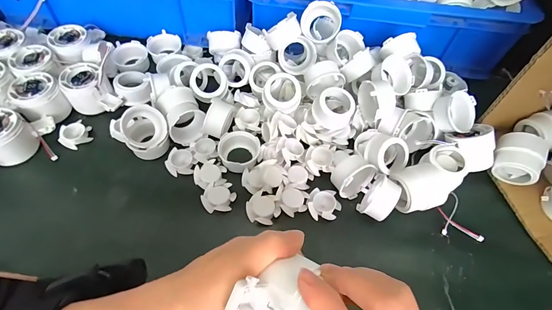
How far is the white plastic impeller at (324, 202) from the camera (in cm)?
38.7
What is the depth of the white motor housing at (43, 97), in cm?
42.7
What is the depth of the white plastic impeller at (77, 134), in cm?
43.0
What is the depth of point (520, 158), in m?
0.39
